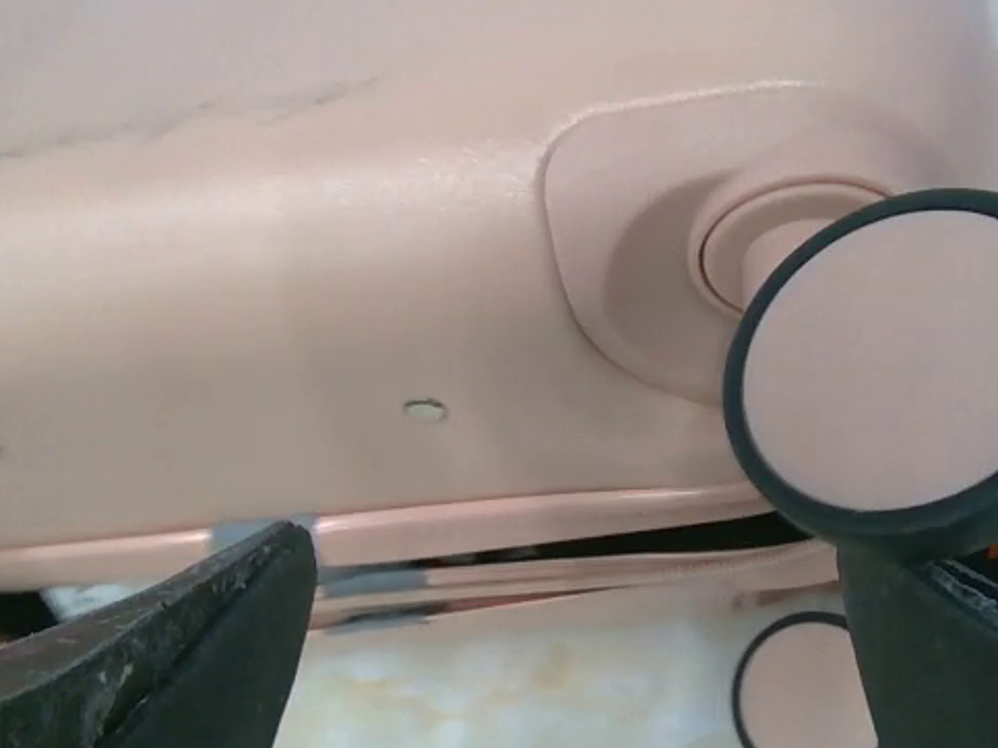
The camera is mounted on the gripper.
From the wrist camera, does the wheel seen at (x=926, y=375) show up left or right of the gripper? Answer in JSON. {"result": "right"}
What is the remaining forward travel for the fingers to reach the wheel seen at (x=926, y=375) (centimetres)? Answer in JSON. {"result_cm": 1.0}
